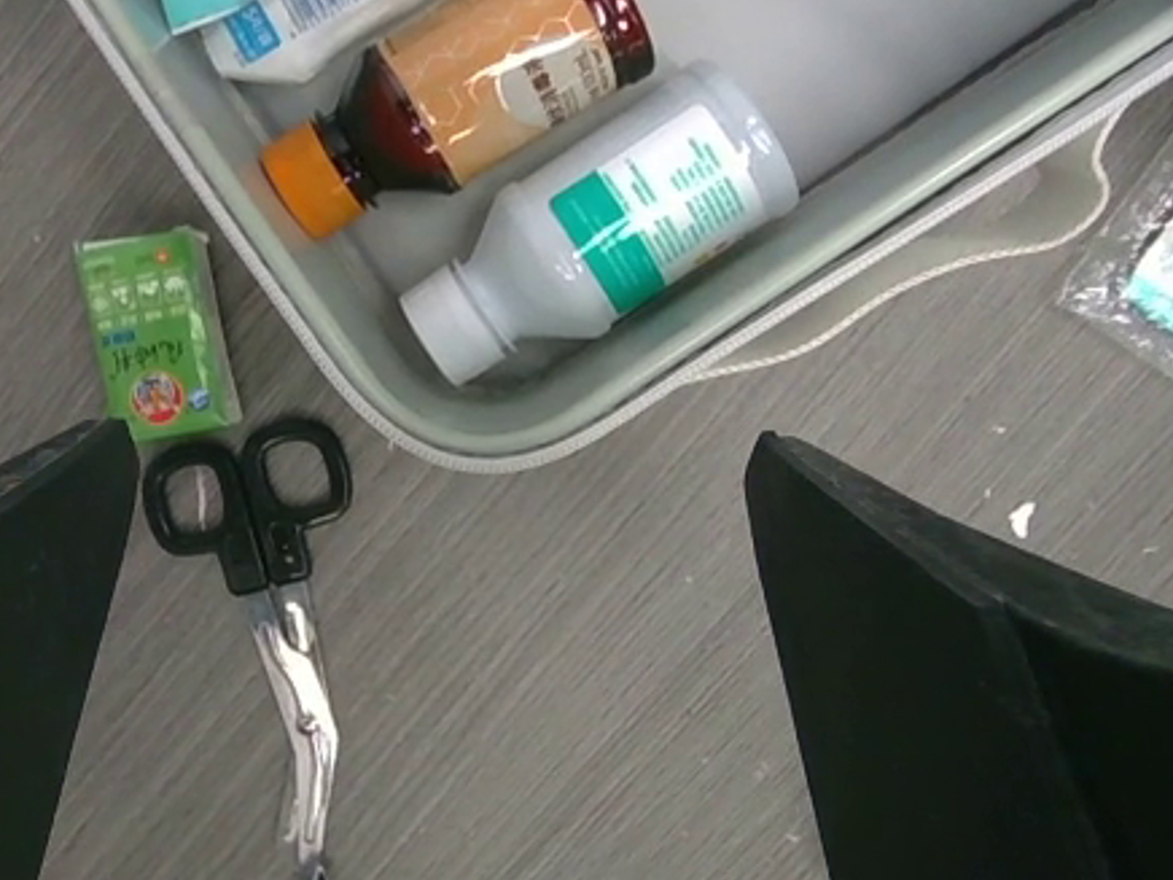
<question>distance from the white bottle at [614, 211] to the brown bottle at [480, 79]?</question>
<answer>approx. 4.5 centimetres</answer>
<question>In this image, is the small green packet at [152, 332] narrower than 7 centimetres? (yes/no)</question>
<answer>yes</answer>
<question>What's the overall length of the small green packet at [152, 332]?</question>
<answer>approx. 5.7 centimetres</answer>
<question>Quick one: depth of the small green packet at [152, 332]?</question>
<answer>approx. 29.5 centimetres</answer>
